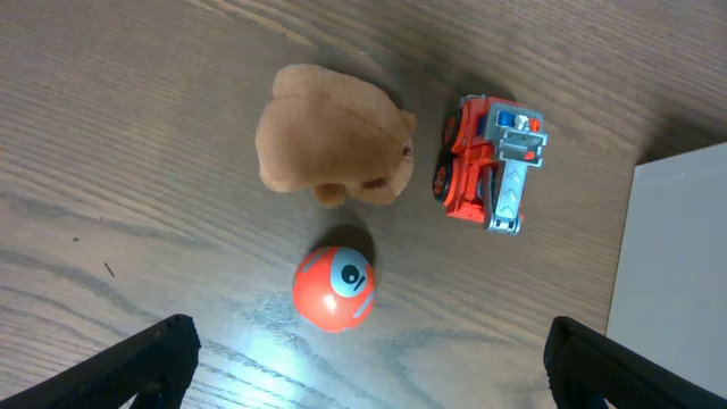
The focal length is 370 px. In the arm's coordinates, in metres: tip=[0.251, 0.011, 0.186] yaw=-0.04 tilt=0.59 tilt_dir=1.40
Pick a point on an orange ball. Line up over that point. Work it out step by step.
Orange ball: pixel (335, 288)
Going straight down, the gripper lands at: (343, 285)
Error right in the picture ≈ -0.005 m
Error up in the picture ≈ -0.001 m
Picture right, in the arm's axes = (cos(yaw), sin(yaw)) = (cos(-0.04), sin(-0.04)) = (0.999, -0.040)
Picture up, in the arm's axes = (-sin(yaw), cos(yaw)) = (0.040, 0.999)
Move = error right * picture right + error up * picture up = -0.005 * (0.999, -0.040) + (-0.001) * (0.040, 0.999) = (-0.005, -0.001) m
New position = tip + move = (0.251, 0.011) + (-0.005, -0.001) = (0.246, 0.010) m
Distance to move = sqrt((-0.005)^2 + (-0.001)^2) = 0.005 m
Lined up already (within 0.02 m)? 0.005 < 0.02, so yes
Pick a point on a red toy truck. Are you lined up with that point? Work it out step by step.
Red toy truck: pixel (489, 163)
Going straight down, the gripper lands at: (343, 285)
Error right in the picture ≈ 0.093 m
Error up in the picture ≈ 0.081 m
Picture right, in the arm's axes = (cos(yaw), sin(yaw)) = (cos(-0.04), sin(-0.04)) = (0.999, -0.040)
Picture up, in the arm's axes = (-sin(yaw), cos(yaw)) = (0.040, 0.999)
Move = error right * picture right + error up * picture up = 0.093 * (0.999, -0.040) + 0.081 * (0.040, 0.999) = (0.096, 0.077) m
New position = tip + move = (0.251, 0.011) + (0.096, 0.077) = (0.347, 0.088) m
Distance to move = sqrt(0.096^2 + 0.077^2) = 0.123 m
Lined up (within 0.02 m)? 0.123 >= 0.02, so no
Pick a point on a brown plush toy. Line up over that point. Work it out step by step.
Brown plush toy: pixel (335, 148)
Going straight down, the gripper lands at: (343, 285)
Error right in the picture ≈ -0.007 m
Error up in the picture ≈ 0.082 m
Picture right, in the arm's axes = (cos(yaw), sin(yaw)) = (cos(-0.04), sin(-0.04)) = (0.999, -0.040)
Picture up, in the arm's axes = (-sin(yaw), cos(yaw)) = (0.040, 0.999)
Move = error right * picture right + error up * picture up = -0.007 * (0.999, -0.040) + 0.082 * (0.040, 0.999) = (-0.004, 0.082) m
New position = tip + move = (0.251, 0.011) + (-0.004, 0.082) = (0.247, 0.093) m
Distance to move = sqrt((-0.004)^2 + 0.082^2) = 0.082 m
Lined up already (within 0.02 m)? 0.082 >= 0.02, so no
